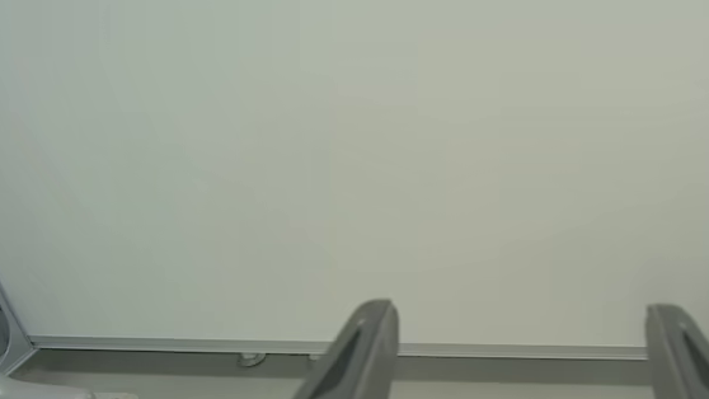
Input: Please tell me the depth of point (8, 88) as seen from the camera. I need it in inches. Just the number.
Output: 32.1
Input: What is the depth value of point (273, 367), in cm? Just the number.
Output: 96.2
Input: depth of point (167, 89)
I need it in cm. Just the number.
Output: 75.8
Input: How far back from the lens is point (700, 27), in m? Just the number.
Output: 0.565
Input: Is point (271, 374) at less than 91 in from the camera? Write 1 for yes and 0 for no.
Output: 1
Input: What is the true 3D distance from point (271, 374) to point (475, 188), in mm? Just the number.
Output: 455
